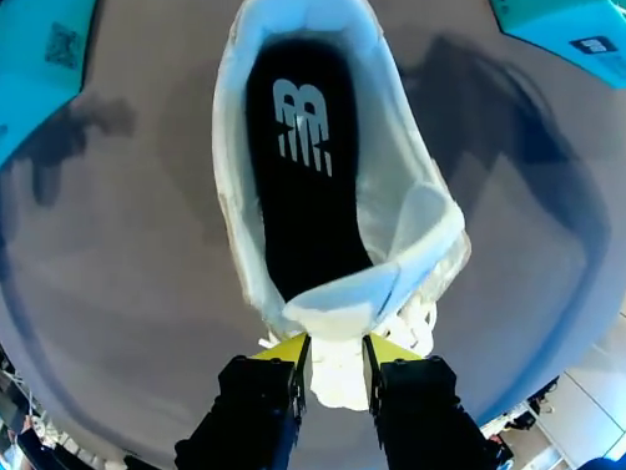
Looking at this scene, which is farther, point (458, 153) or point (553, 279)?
point (553, 279)

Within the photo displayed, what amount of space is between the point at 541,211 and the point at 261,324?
321 millimetres

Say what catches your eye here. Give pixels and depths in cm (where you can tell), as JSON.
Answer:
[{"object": "shoe tongue", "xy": [342, 294]}, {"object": "black insole", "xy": [301, 168], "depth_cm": 14.5}]

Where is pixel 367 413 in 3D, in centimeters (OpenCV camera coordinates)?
(6.2, 22.1, 26.6)

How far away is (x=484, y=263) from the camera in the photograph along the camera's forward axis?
0.726 ft

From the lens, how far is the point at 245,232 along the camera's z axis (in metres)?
0.095

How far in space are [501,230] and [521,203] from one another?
39mm

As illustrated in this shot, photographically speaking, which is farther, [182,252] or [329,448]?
[329,448]

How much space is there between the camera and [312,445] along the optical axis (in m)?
0.281

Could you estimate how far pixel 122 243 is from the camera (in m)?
0.186

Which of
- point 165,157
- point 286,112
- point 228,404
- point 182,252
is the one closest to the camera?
point 228,404

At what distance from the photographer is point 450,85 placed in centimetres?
17.2

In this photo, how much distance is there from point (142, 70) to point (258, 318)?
0.233 meters

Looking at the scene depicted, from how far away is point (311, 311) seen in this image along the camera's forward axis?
0.087 m

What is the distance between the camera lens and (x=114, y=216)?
179 mm

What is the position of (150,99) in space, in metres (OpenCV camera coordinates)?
(-0.130, -0.105, 0.157)

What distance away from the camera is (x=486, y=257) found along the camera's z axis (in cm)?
22.0

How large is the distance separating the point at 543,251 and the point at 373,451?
38.7 centimetres
